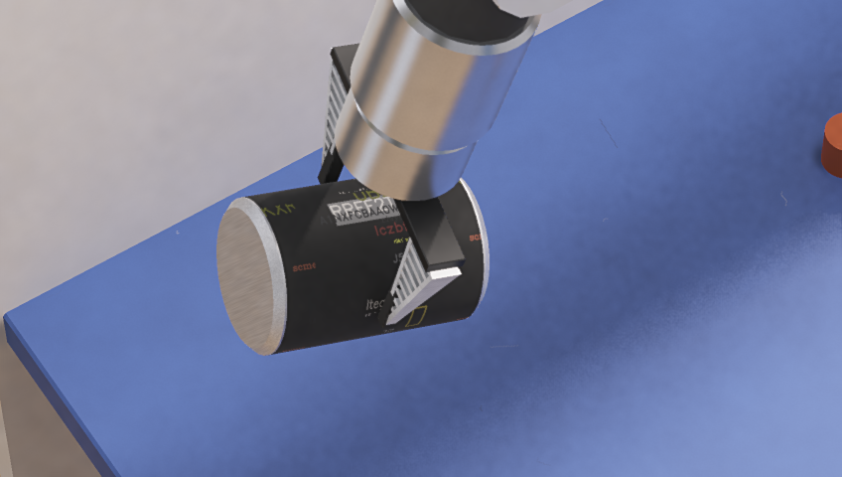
Question: Which is closer to where the photo was taken from, the can at (335,264) or the spot at (482,167)?
A: the can at (335,264)
B: the spot at (482,167)
Answer: A: the can at (335,264)

Question: i need the depth for the spot at (445,112)
A: 3.28m
B: 1.68m
C: 6.40m
Answer: B: 1.68m

Question: Which sits closer to the camera, the spot at (291,238) or the spot at (530,62), in this frame?
A: the spot at (291,238)
B: the spot at (530,62)
Answer: A: the spot at (291,238)

Question: what depth is the spot at (829,125) at
A: 4.25m
B: 2.21m
C: 8.17m
Answer: B: 2.21m

Question: What distance separates the spot at (485,149) from the camera?
A: 2.23m
B: 1.05m
Answer: A: 2.23m

